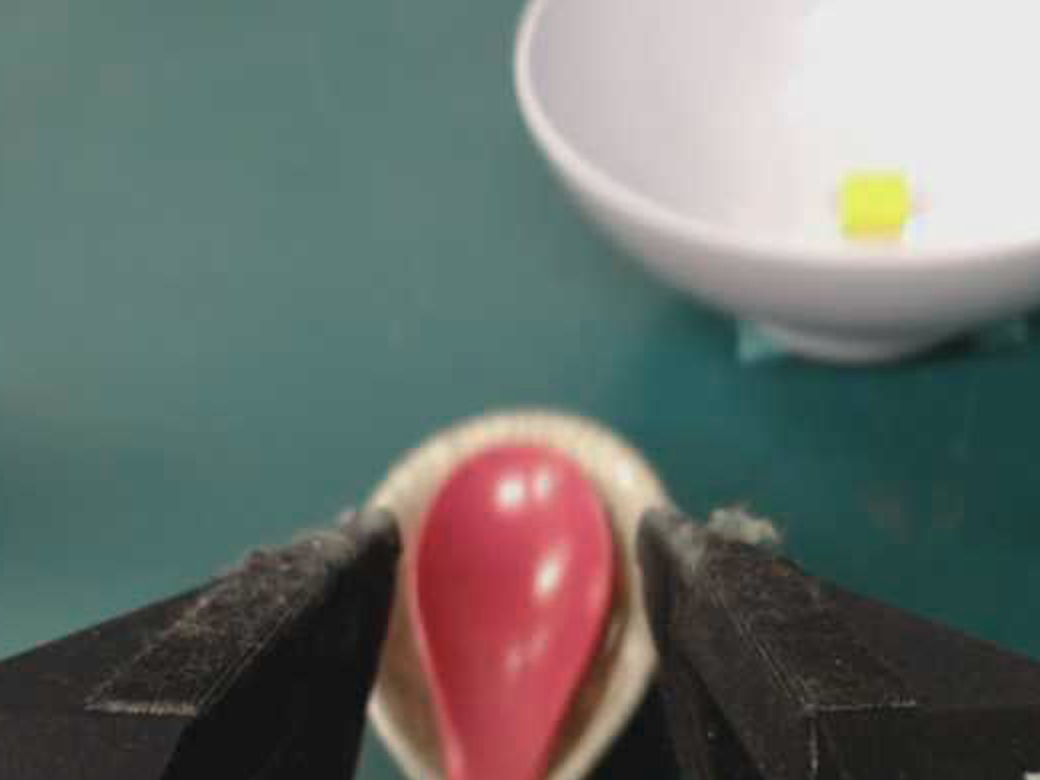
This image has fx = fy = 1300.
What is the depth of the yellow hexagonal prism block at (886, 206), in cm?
29.9
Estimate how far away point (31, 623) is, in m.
0.290
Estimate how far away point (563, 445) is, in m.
0.266
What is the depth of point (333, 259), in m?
0.358
